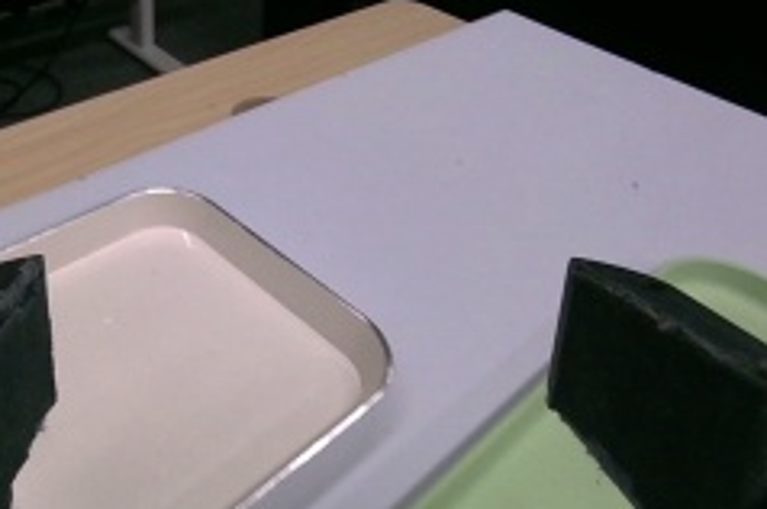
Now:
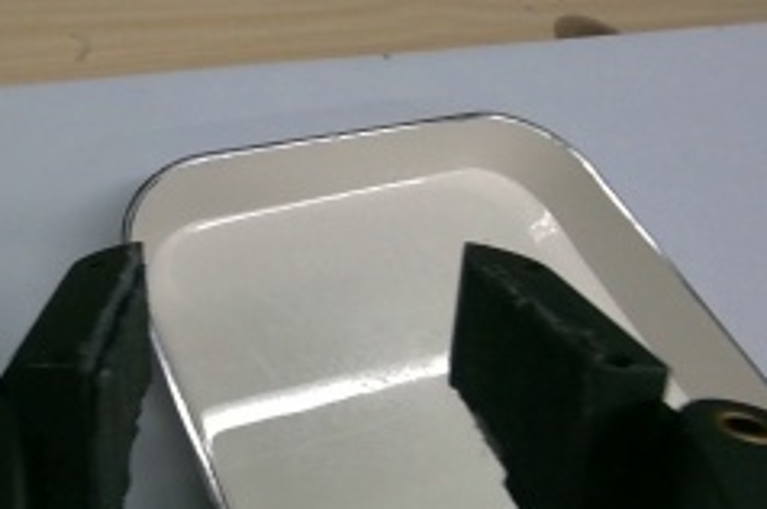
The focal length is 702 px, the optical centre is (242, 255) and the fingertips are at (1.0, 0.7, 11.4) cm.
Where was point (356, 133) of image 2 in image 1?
[40, 234]
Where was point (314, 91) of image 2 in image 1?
[27, 217]
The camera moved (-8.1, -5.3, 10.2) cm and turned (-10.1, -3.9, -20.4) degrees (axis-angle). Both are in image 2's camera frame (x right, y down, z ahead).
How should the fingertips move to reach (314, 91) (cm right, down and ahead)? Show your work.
In image 1: (27, 217)
Lens distortion: small
Without the rotation = (27, 217) rotated by (10.1, 3.9, 20.4) degrees = (120, 28)
Disparity in x = 120 − 314 = -194 px
Pixels from centre = 120 − 242 = -122 px
Depth = (focal length × move right − pixels from centre × move ahead) / disparity = (702 × (-8.1) − (-122) × 10.2) / (-194) = (-5686.2 − (-1244.4)) / (-194) = -4441.8 / (-194) = 22.9 cm
Right of the camera = (x − centre x) × depth / focal length = (314 − 242) × 22.9 / 702 = 2.3 cm
Down from the camera = (y − centre y) × depth / focal length = (91 − 255) × 22.9 / 702 = -5.3 cm
Offset = (right, down, depth) − fingertips = (2.3, -5.3, 22.9) − (1.0, 0.7, 11.4) = (1.3, -6.0, 11.5) cm
Between the fingers? no
